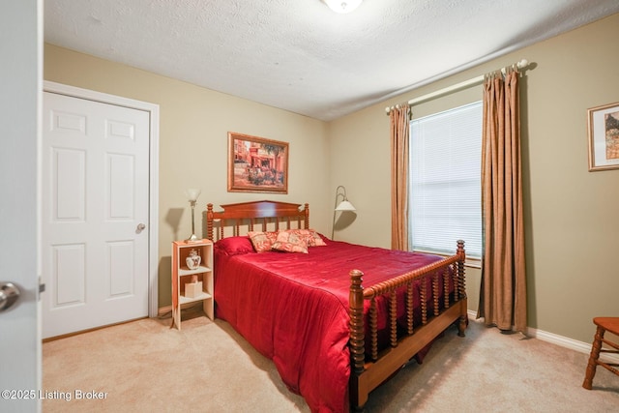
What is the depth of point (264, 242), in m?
3.006
